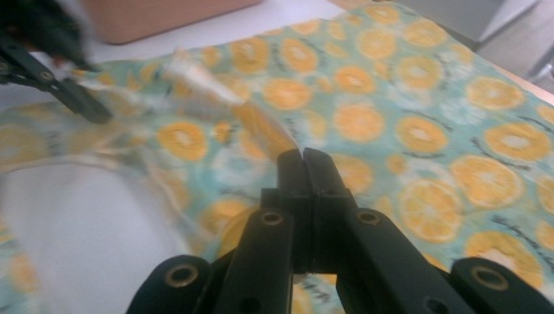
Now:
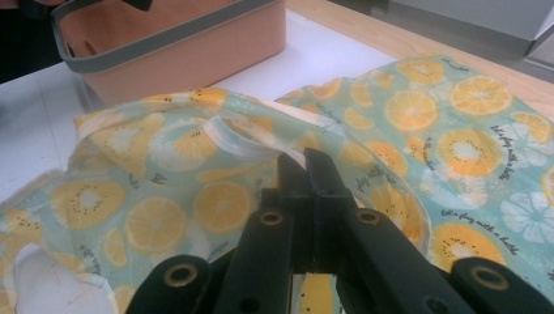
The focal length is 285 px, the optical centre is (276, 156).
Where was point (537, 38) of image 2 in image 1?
[482, 40]
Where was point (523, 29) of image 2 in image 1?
[471, 30]
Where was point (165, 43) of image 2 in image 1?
out of view
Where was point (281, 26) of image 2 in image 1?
out of view
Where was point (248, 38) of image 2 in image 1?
out of view
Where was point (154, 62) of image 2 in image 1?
out of view
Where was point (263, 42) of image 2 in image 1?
out of view
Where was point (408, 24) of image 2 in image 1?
out of view
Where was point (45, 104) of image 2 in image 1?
hidden
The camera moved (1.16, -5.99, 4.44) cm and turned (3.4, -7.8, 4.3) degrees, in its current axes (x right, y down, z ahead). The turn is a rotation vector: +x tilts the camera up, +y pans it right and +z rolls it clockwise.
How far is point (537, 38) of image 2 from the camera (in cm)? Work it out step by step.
Match in image 1: (482, 40)
Lens distortion: small
Without the rotation = (482, 40) rotated by (-3.4, 7.8, -4.3) degrees = (531, 29)
Parallax in y = 29 - 38 = -9 px, too small to triangulate
Depth: about 127.6 cm
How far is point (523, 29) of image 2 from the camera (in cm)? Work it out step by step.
Match in image 1: (471, 30)
Lens distortion: small
Without the rotation = (471, 30) rotated by (-3.4, 7.8, -4.3) degrees = (517, 21)
Parallax in y = 21 - 29 = -8 px, too small to triangulate
Depth: about 127.1 cm
